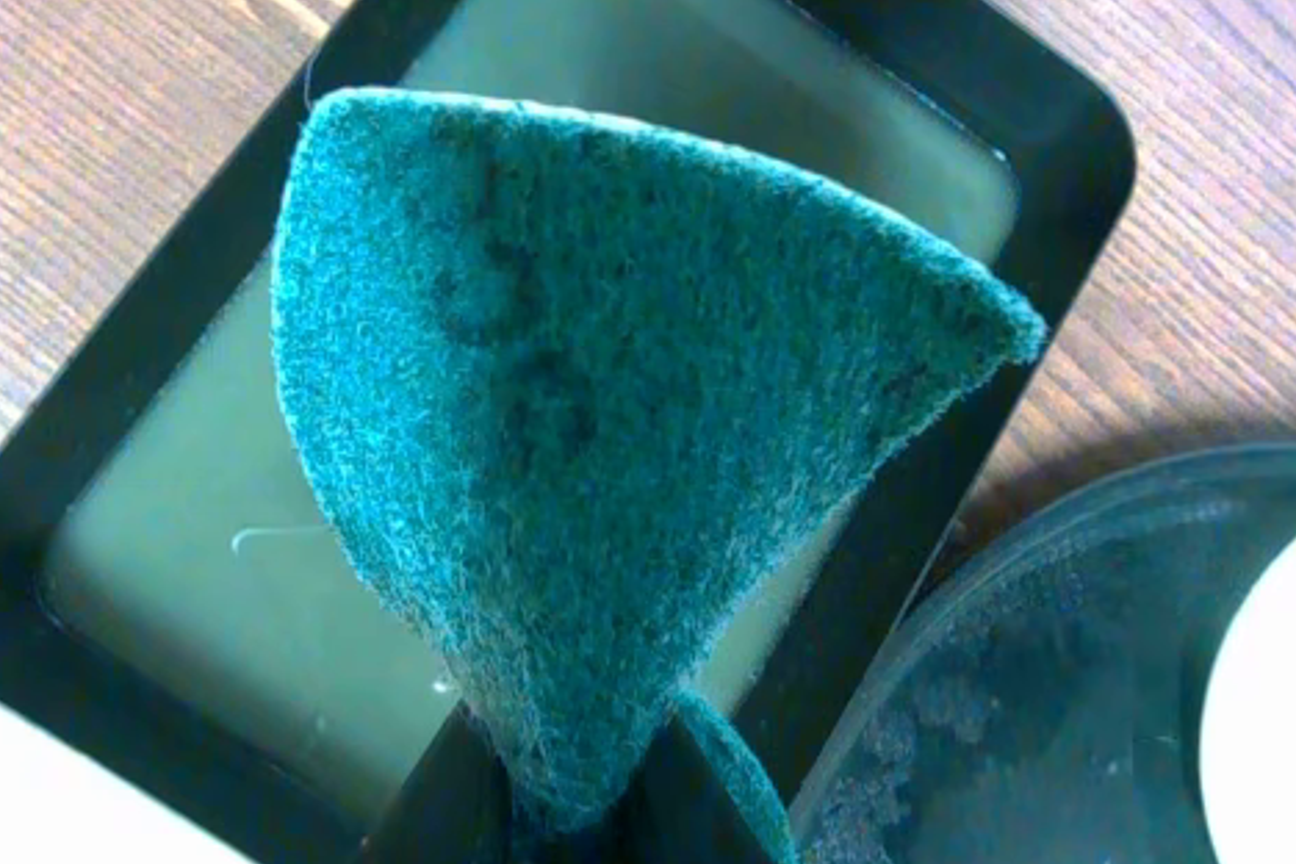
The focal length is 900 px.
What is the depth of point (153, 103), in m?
0.236
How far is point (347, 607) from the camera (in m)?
0.229
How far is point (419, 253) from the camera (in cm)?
6.9
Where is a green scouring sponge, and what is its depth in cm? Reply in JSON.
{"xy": [621, 336], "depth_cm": 6.7}
